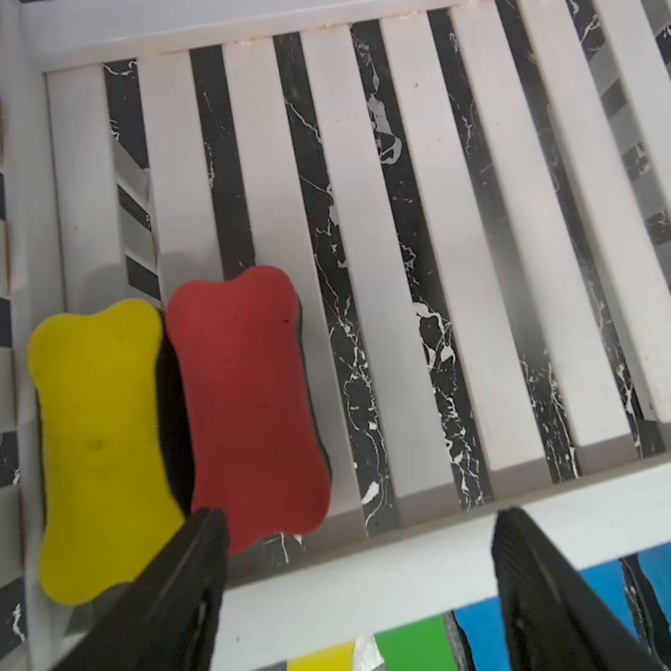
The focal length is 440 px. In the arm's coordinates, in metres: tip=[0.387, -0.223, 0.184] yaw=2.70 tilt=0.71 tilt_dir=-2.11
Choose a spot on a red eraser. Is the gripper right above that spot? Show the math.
Red eraser: pixel (248, 402)
Where the gripper would land: (352, 490)
Offset right in the picture ≈ -0.030 m
Offset up in the picture ≈ 0.024 m
Picture right, in the arm's axes = (cos(yaw), sin(yaw)) = (cos(2.70), sin(2.70)) = (-0.904, 0.427)
Picture up, in the arm's axes = (-sin(yaw), cos(yaw)) = (-0.427, -0.904)
Move = offset right · picture right + offset up · picture up = -0.030 · (-0.904, 0.427) + 0.024 · (-0.427, -0.904) = (0.017, -0.035) m
New position = tip + move = (0.387, -0.223) + (0.017, -0.035) = (0.404, -0.258) m
Length of the move = √(0.017² + (-0.035)²) = 0.039 m
Lined up (within 0.02 m)? 0.039 ≥ 0.02, so no
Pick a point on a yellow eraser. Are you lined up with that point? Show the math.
Yellow eraser: pixel (100, 443)
Where the gripper would land: (352, 490)
Offset right in the picture ≈ -0.069 m
Offset up in the picture ≈ 0.015 m
Picture right, in the arm's axes = (cos(yaw), sin(yaw)) = (cos(2.70), sin(2.70)) = (-0.904, 0.427)
Picture up, in the arm's axes = (-sin(yaw), cos(yaw)) = (-0.427, -0.904)
Move = offset right · picture right + offset up · picture up = -0.069 · (-0.904, 0.427) + 0.015 · (-0.427, -0.904) = (0.056, -0.043) m
New position = tip + move = (0.387, -0.223) + (0.056, -0.043) = (0.443, -0.266) m
Length of the move = √(0.056² + (-0.043)²) = 0.071 m
Lined up (within 0.02 m)? 0.071 ≥ 0.02, so no
